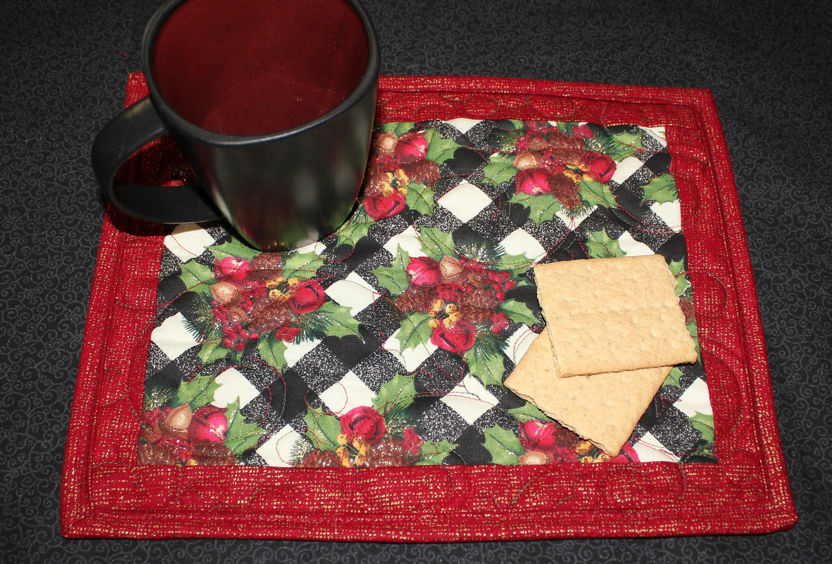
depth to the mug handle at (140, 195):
0.33 metres
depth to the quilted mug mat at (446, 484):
0.33 metres
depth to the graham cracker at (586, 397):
0.34 metres
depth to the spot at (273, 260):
0.37 metres
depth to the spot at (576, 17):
0.47 metres
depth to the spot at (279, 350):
0.35 metres
